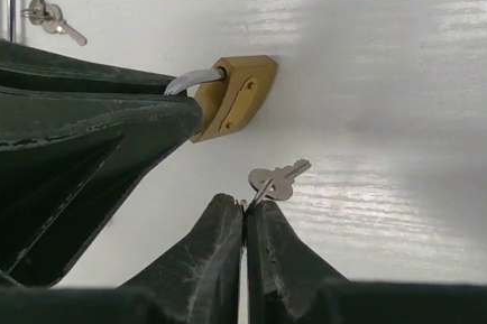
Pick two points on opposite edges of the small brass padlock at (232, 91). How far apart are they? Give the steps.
Actual size ≈ 4.2 cm
Endpoints: (198, 141), (258, 56)
Size in the image = √((258 − 198)² + (141 − 56)²) = 104 px
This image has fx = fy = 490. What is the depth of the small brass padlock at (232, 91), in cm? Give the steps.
Distance from the camera = focal length × actual size ÷ size in the image = 490 × 4.2 ÷ 104 = 19.8 cm
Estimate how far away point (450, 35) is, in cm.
17.2
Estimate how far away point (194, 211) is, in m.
0.244
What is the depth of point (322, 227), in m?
0.211
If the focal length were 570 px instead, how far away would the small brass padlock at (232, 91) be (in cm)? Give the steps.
Distance from the camera = focal length × actual size ÷ size in the image = 570 × 4.2 ÷ 104 = 23.0 cm
